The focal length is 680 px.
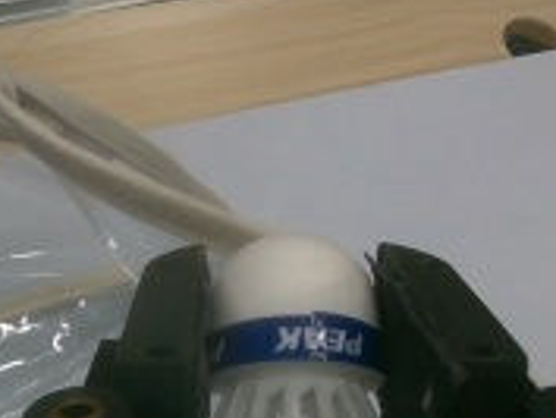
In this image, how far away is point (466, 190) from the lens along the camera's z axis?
400 millimetres

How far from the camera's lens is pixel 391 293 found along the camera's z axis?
9.7cm

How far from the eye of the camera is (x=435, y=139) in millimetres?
411

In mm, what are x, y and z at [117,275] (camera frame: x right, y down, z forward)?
(-78, 32, 323)

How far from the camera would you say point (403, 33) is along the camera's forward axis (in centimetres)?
47.5

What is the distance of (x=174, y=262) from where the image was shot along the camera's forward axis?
0.11 metres

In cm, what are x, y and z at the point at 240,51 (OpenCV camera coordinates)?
(-2.4, -9.7, 43.4)

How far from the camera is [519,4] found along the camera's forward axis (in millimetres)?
516

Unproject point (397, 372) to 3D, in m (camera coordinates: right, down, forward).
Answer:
(0.016, 0.022, 0.091)

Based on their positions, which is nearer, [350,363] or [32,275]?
[350,363]

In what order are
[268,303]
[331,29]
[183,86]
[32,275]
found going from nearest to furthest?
[268,303], [32,275], [183,86], [331,29]

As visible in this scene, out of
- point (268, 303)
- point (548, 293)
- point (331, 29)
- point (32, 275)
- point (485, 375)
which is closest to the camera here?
point (485, 375)

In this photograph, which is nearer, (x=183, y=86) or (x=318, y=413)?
(x=318, y=413)

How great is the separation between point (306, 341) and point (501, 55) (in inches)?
17.31

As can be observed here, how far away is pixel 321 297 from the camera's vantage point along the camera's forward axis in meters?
0.10

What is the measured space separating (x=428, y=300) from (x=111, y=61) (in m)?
0.35

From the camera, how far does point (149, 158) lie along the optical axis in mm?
216

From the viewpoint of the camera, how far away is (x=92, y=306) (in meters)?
0.31

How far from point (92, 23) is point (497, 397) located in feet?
1.28

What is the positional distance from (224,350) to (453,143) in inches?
13.47

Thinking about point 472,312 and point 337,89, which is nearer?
point 472,312

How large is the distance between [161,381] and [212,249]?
59 millimetres

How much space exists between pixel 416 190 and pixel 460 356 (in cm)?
32.0
